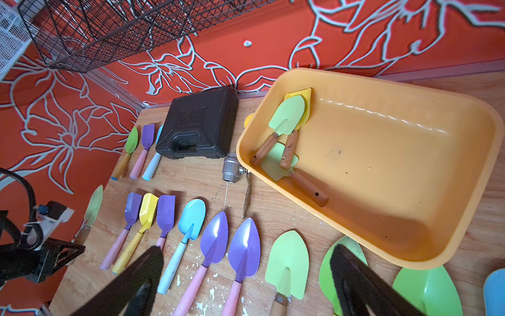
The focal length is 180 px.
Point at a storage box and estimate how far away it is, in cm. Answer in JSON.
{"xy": [410, 169], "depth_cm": 30.1}
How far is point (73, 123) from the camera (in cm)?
63.3
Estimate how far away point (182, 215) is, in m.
0.457
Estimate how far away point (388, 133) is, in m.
0.335
